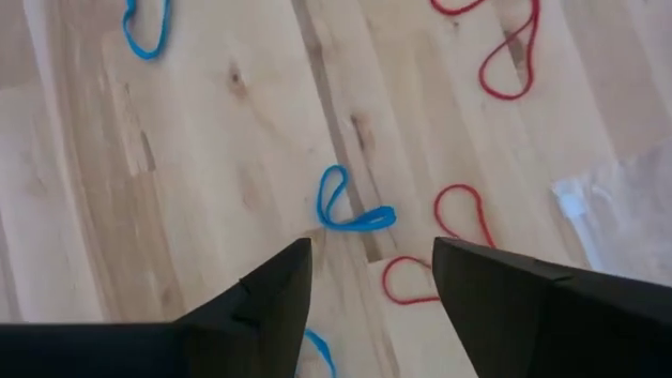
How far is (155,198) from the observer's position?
0.225m

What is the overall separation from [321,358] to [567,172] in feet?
0.648

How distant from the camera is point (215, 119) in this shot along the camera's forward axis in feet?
0.753

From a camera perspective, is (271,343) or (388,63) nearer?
(271,343)

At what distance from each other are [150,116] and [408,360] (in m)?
0.229

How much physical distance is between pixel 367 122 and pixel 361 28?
0.065 meters

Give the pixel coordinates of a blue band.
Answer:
(360, 223)

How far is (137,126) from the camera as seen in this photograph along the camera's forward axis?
0.230 m

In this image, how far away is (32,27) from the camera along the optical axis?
237 millimetres

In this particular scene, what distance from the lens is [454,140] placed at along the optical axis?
226 millimetres

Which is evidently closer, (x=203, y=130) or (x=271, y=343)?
(x=271, y=343)

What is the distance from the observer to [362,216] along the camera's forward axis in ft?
0.728

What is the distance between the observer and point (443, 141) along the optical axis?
0.742ft

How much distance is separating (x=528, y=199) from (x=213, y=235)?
204 millimetres

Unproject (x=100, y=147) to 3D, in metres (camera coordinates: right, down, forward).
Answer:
(-0.156, -0.028, 0.229)

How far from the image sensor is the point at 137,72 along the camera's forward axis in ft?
0.765

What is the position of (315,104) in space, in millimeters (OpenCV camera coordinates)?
(-14, -56, 229)
